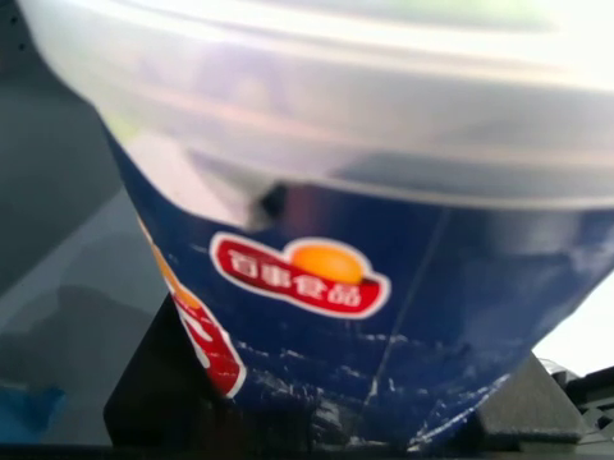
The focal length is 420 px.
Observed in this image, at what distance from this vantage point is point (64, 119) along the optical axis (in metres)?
0.347

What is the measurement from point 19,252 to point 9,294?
0.104 ft

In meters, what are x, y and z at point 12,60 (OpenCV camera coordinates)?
(-0.257, -0.148, 0.354)

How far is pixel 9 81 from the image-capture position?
1.164ft

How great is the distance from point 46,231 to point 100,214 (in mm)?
38

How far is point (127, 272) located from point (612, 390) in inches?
12.92

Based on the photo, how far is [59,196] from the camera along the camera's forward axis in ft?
0.998

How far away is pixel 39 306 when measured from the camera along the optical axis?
255mm

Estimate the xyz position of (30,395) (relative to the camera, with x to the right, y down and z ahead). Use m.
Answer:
(-0.154, 0.092, 0.224)

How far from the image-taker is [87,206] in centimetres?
30.6

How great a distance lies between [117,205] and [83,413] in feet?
0.495

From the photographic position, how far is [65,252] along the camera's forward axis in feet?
0.921

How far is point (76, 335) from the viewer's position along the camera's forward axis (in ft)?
0.826

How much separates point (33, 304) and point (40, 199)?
85 mm

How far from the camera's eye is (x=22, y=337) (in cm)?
24.2

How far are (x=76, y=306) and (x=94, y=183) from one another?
0.104m

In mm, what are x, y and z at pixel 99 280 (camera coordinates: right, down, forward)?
(-140, 34, 276)

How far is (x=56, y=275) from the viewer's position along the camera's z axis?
0.884ft
